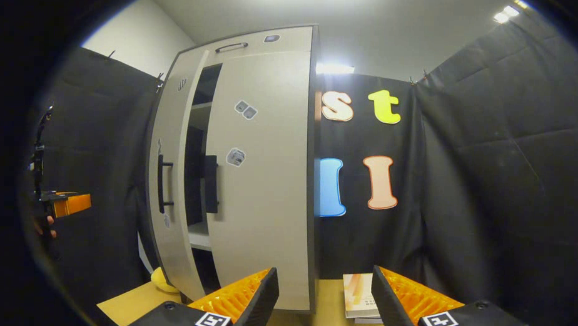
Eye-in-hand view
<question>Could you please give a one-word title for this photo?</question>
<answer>Cabinet</answer>
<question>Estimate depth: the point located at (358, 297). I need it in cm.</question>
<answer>About 48.9 cm</answer>
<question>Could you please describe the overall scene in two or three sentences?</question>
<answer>A wide, fisheye-style view shows a pale cabinet with dark handles standing partly open in front of black curtains. Colourful letter shapes hang on the dark backdrop to its right. Orange and black gripper fingers reach in from the bottom edge of the photo.</answer>
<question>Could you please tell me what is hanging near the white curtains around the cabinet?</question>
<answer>The curtains are actually black, and colourful letter shapes hang on them beside the cabinet.</answer>
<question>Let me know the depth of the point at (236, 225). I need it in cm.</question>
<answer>About 37.6 cm</answer>
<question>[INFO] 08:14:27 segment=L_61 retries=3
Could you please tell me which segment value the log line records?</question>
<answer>The log line records the segment as L_61.</answer>
